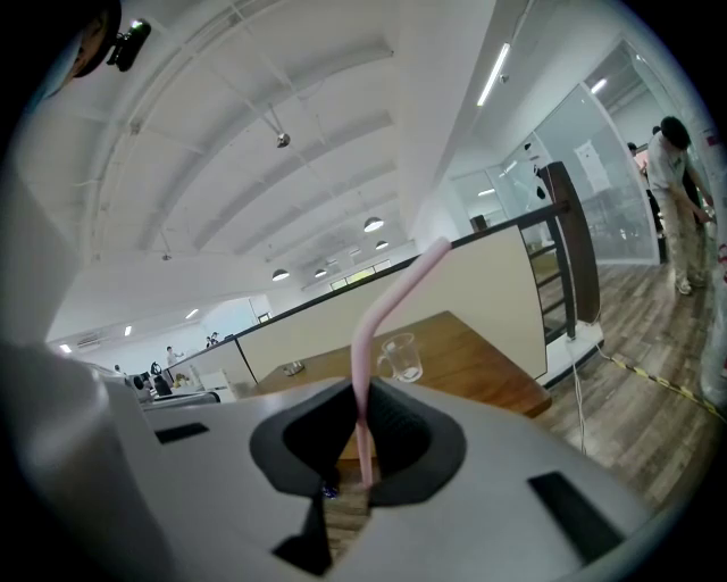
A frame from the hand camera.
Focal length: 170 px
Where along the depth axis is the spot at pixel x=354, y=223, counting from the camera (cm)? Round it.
544 cm or so.
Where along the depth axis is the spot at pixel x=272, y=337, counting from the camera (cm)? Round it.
94 cm or so.
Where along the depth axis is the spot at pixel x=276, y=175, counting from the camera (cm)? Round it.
283 cm or so.
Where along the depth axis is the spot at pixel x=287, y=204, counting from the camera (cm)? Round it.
367 cm or so.
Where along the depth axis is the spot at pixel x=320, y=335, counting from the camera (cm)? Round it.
88 cm or so.
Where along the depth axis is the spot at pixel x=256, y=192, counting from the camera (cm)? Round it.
292 cm or so.
